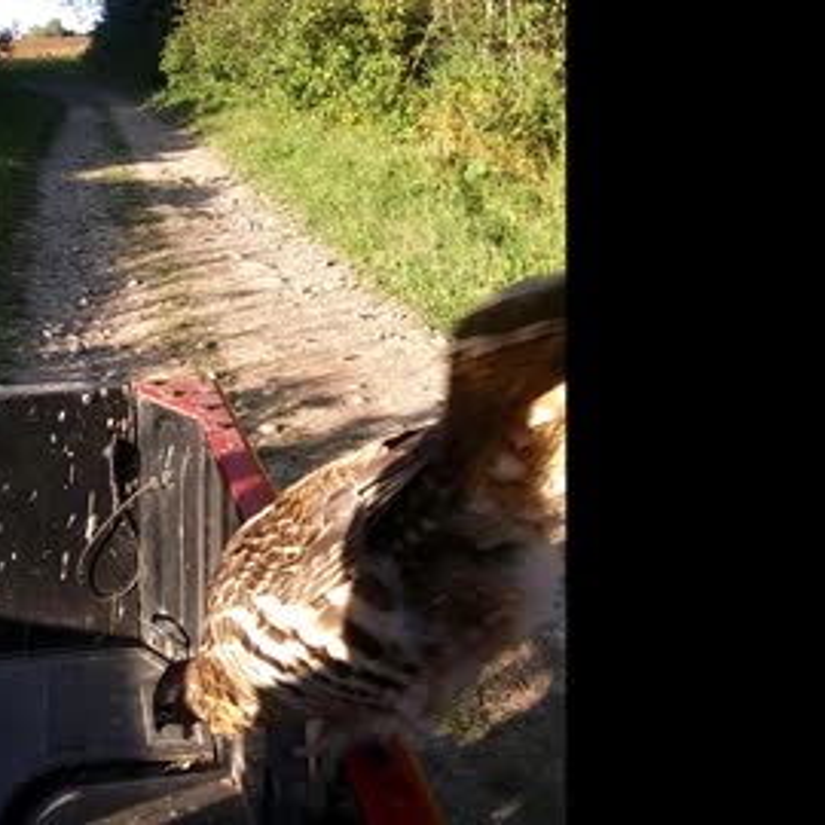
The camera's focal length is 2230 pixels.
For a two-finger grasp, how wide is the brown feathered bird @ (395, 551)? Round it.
17 cm
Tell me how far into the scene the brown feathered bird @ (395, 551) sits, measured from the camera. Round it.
148 cm
